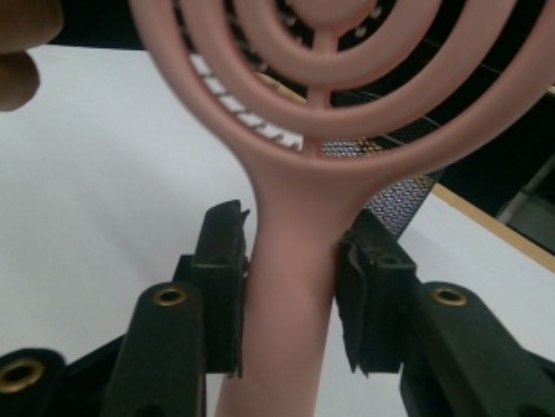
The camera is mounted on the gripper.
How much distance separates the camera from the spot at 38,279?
7.1 in.

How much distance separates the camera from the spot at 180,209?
10.4 in.

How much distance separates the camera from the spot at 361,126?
2.8 in.

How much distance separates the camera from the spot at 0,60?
3.9 in.

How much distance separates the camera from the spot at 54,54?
15.7 in.

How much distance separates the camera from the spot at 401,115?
2.7 in.

